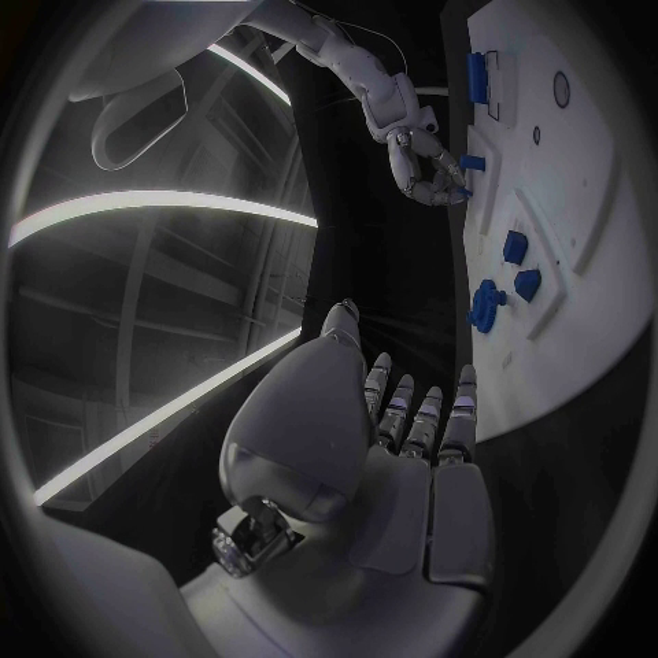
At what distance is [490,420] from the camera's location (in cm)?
15.8

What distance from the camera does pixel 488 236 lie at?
201 mm

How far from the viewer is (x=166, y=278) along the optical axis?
147.7 cm

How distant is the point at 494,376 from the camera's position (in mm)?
167

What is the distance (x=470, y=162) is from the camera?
174 mm

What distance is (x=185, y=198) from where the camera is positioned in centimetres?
113.1

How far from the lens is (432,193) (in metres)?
0.255
